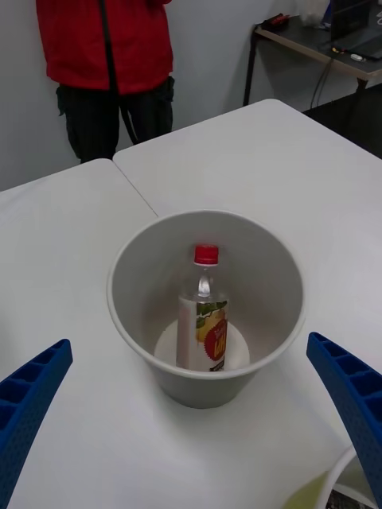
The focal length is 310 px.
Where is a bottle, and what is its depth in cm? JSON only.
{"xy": [202, 320], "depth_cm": 39.3}
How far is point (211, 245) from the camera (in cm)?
42.0
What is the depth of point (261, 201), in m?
0.72
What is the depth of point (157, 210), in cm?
70.8
